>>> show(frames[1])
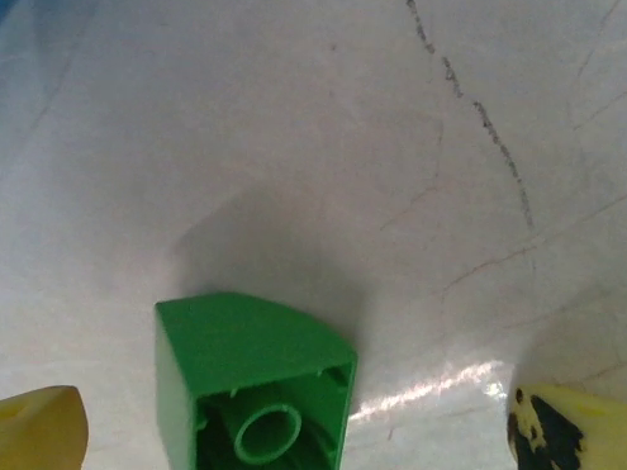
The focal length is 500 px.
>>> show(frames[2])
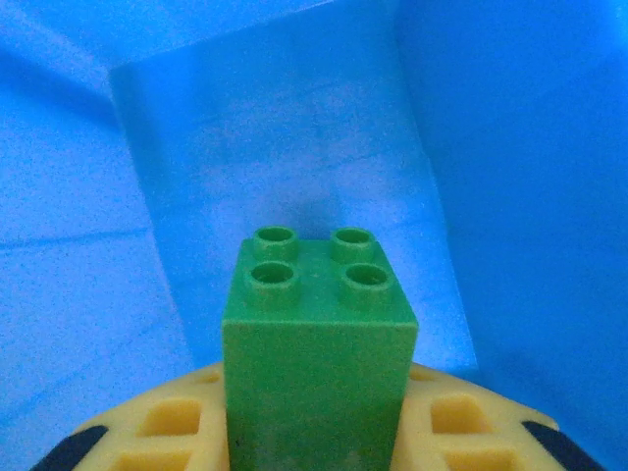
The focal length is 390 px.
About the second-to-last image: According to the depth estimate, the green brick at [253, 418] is 0.089 meters from the camera.
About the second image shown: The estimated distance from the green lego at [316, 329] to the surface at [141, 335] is 0.105 meters.
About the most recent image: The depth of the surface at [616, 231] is 0.071 meters.
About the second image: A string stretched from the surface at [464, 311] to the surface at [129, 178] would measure 0.157 meters.
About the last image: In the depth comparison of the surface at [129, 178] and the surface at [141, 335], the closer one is the surface at [141, 335].
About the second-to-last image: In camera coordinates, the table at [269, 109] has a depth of 0.091 meters.
